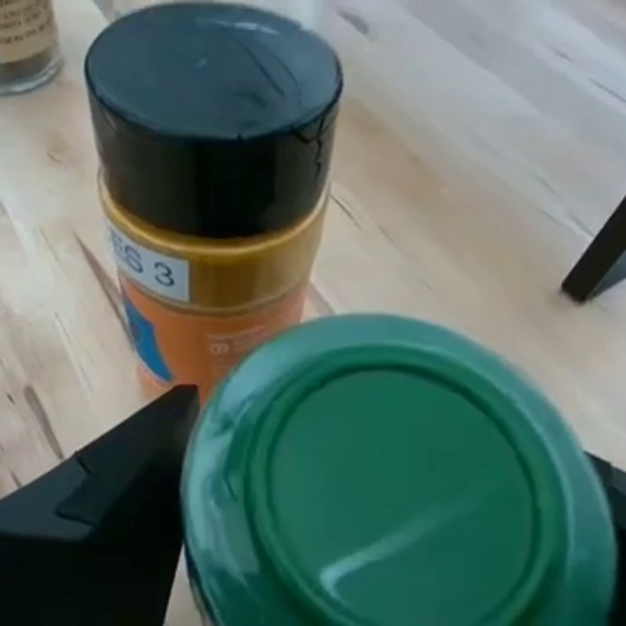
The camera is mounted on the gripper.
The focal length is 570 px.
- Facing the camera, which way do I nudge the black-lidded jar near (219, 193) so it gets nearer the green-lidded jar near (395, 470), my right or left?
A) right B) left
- B
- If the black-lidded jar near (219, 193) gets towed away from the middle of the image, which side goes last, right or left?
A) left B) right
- B
